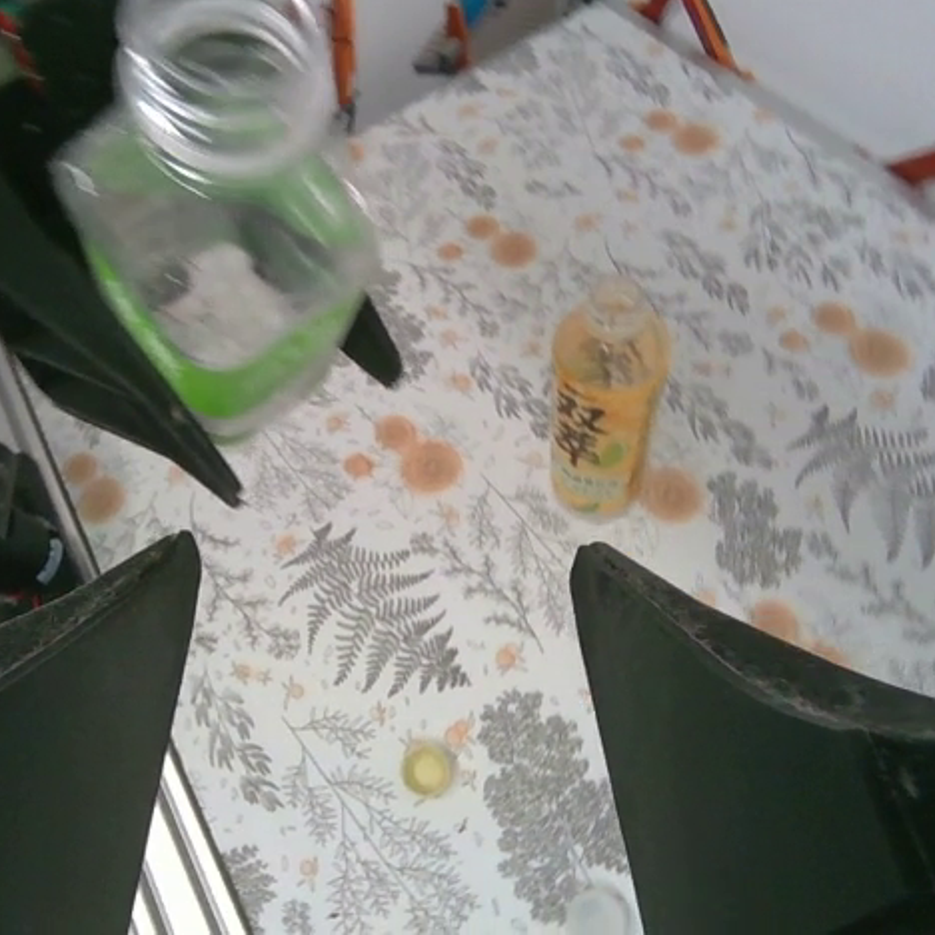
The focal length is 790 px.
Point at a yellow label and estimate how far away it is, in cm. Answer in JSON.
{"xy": [604, 406], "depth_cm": 42.0}
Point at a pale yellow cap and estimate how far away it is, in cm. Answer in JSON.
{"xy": [426, 768], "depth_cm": 49.1}
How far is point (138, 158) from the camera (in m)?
0.151
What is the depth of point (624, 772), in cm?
11.6
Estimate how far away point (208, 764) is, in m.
0.516
